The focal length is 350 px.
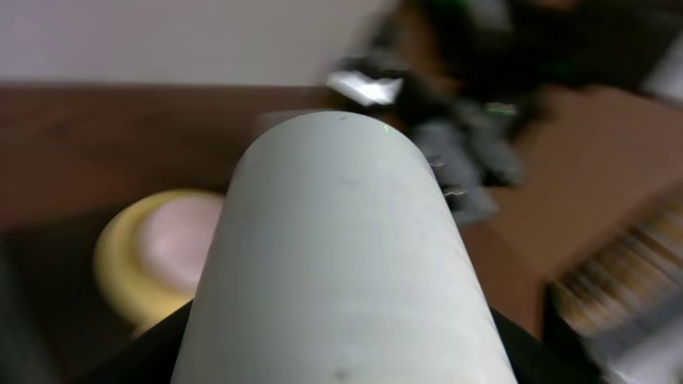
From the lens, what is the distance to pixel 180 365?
0.065 metres

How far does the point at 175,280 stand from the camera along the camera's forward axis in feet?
1.127

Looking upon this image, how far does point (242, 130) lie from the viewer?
0.638 m

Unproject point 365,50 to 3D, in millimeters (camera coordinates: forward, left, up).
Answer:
(211, -13, 87)

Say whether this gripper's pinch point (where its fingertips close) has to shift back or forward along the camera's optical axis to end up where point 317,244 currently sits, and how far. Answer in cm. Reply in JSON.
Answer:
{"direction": "back", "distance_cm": 2.7}

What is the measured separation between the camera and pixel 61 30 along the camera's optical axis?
1.442ft

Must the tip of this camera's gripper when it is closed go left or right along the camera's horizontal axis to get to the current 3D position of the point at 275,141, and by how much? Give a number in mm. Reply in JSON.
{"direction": "left", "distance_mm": 18}

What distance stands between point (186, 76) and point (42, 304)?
466mm

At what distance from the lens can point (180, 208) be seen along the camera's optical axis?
400 mm

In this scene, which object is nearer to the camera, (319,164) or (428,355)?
(428,355)

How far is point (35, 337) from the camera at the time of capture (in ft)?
0.874

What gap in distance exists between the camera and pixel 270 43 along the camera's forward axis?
2.378ft

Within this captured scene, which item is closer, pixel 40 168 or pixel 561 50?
pixel 561 50

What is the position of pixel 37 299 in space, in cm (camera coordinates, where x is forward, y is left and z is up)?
(28.6, 25.5, -8.9)

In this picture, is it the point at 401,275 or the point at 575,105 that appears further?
the point at 575,105

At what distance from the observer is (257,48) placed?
27.96 inches

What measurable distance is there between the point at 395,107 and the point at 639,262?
934 mm

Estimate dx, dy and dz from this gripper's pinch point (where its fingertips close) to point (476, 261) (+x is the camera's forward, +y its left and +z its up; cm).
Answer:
(68.5, -30.0, -12.2)

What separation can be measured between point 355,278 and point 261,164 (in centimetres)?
4.5

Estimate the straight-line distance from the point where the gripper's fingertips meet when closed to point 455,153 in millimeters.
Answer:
128

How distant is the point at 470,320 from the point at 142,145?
519 mm

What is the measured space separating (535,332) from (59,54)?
931 millimetres

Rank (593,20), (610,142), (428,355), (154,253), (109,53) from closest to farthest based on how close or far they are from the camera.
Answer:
1. (428,355)
2. (593,20)
3. (154,253)
4. (109,53)
5. (610,142)

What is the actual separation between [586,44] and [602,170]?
0.764 meters

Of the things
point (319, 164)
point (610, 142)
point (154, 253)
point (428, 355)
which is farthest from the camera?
point (610, 142)

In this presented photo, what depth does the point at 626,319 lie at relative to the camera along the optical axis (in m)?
0.371

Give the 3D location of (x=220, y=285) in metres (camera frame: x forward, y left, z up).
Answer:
(0.070, 0.025, -0.019)
